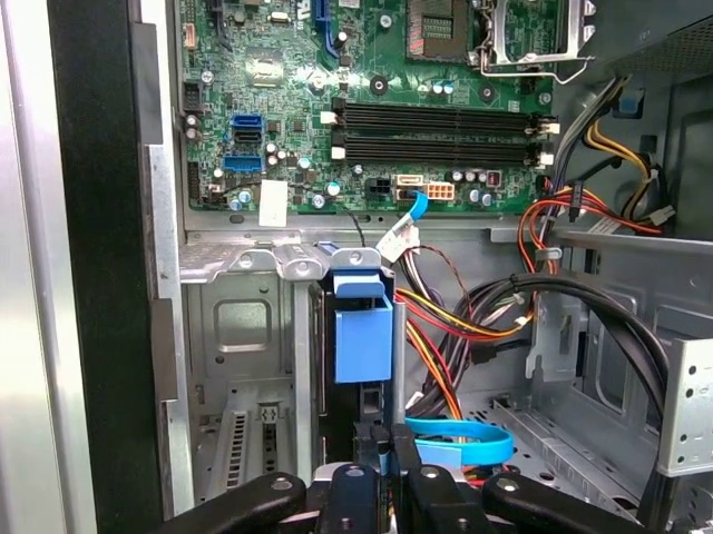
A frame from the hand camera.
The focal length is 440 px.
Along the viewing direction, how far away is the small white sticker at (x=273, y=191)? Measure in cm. 22.2 centimetres
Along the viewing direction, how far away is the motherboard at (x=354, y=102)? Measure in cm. 27.9 centimetres
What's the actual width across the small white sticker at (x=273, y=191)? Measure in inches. 0.5 inches
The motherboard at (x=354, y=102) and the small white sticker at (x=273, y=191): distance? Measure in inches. 3.8 inches
